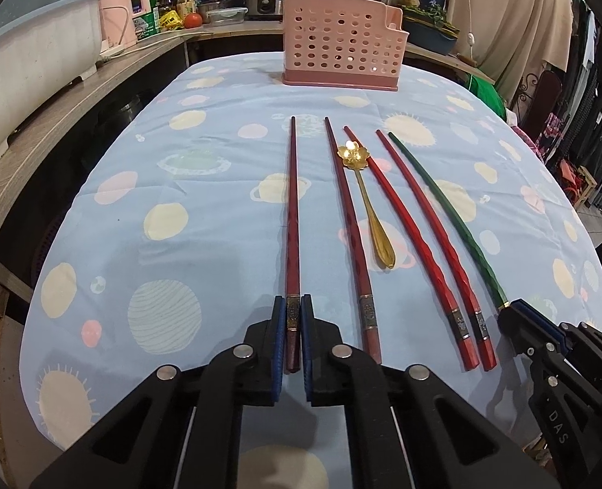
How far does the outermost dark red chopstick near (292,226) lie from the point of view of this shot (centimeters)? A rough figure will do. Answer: 16 cm from the camera.
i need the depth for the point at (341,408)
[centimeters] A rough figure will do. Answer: Roughly 10 cm from the viewpoint.
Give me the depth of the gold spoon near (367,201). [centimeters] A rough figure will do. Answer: Around 18 cm.
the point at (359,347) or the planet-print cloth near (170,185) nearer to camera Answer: The point at (359,347) is nearer the lens.
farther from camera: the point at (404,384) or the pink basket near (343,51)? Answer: The pink basket near (343,51), it's more distant.
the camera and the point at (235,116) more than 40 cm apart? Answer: No
